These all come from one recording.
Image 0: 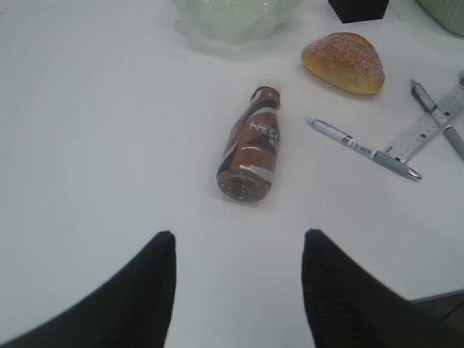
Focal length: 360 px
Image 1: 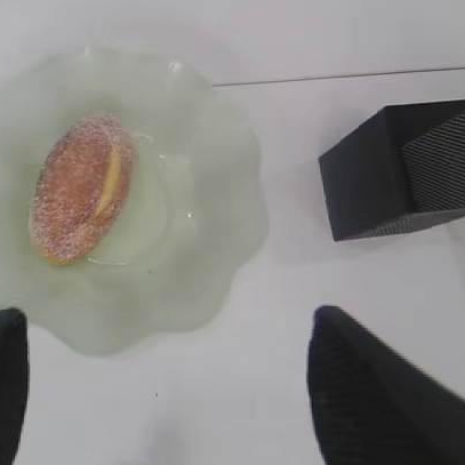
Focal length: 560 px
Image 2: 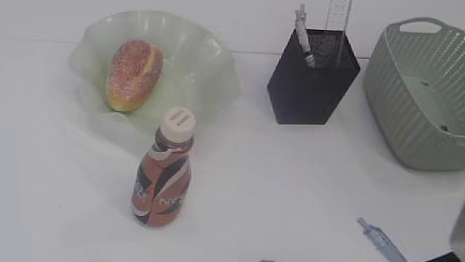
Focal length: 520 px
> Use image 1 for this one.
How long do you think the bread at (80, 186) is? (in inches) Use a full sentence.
In the real world, the longest dimension of the bread at (80, 186) is about 4.7 in.
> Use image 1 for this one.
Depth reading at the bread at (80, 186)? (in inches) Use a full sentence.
From where the picture was taken, the bread at (80, 186) is about 15.0 in away.
